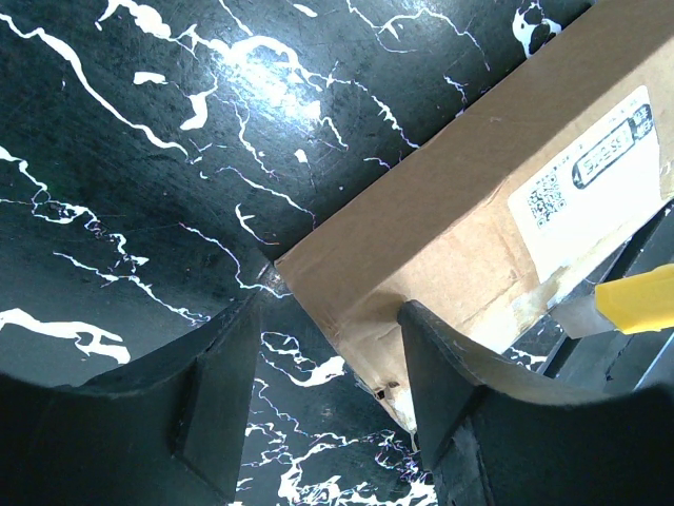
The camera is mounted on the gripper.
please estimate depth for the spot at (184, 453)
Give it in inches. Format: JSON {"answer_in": 3}
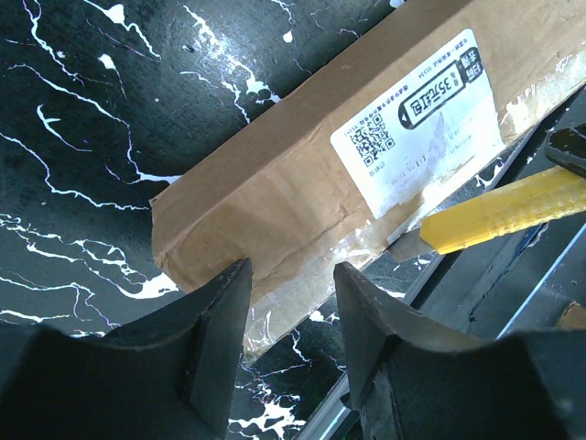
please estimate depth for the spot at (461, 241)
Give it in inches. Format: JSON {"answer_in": 6}
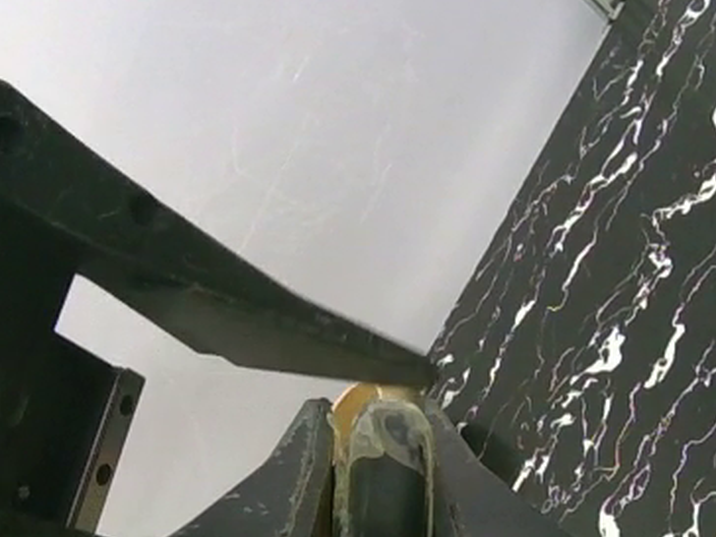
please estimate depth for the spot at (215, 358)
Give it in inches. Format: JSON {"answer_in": 31}
